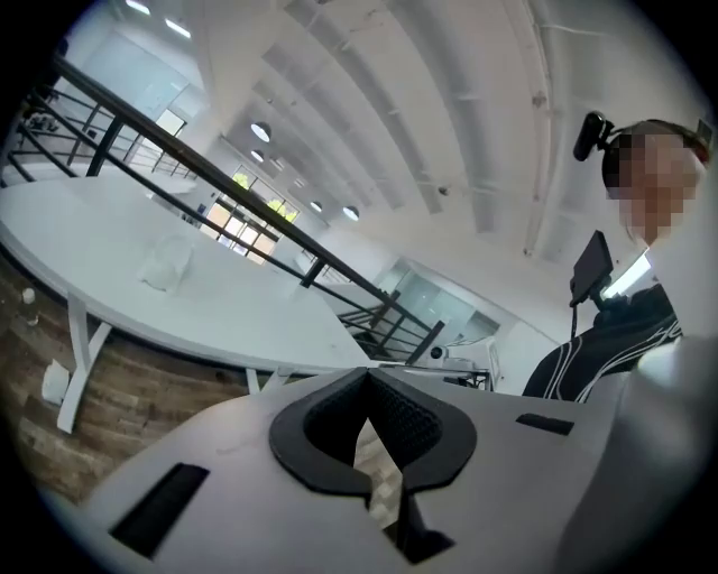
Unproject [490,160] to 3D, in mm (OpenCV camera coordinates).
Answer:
(2129, -2122, 2031)

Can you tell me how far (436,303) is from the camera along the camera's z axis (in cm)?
517.2

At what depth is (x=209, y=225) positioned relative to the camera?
67.4 cm

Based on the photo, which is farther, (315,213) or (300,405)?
(315,213)

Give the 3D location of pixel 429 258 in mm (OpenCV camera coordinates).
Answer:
(1765, -785, 4334)

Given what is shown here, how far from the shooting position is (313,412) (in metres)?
0.060

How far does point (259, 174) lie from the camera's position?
5086 mm

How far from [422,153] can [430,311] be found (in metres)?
4.362

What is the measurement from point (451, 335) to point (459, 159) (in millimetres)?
4538

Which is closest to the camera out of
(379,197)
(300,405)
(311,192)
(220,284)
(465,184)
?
(300,405)

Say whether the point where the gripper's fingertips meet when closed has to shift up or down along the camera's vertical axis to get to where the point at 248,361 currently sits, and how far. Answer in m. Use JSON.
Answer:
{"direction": "down", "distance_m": 0.103}

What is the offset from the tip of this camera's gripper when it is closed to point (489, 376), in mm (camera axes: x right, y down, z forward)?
(151, 58, 61)

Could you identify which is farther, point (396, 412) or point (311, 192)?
point (311, 192)

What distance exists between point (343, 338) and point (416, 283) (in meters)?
5.195

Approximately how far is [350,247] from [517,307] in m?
5.218

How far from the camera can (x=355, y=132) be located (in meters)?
3.227

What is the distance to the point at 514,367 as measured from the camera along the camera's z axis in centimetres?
271.0

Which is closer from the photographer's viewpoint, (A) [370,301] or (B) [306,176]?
(A) [370,301]

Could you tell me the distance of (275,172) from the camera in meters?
5.170

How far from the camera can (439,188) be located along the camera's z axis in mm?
2488

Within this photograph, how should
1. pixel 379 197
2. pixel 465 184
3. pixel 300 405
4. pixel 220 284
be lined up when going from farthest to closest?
pixel 379 197 → pixel 465 184 → pixel 220 284 → pixel 300 405

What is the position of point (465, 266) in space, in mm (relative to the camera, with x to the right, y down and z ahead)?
(2433, -514, 3687)

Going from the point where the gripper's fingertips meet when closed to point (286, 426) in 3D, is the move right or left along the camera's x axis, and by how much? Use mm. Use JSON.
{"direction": "left", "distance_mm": 36}

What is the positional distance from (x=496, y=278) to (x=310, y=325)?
13.216ft

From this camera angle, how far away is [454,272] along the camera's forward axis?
381.1 cm

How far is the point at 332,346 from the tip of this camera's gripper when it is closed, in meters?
0.549

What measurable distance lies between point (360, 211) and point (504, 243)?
4842mm
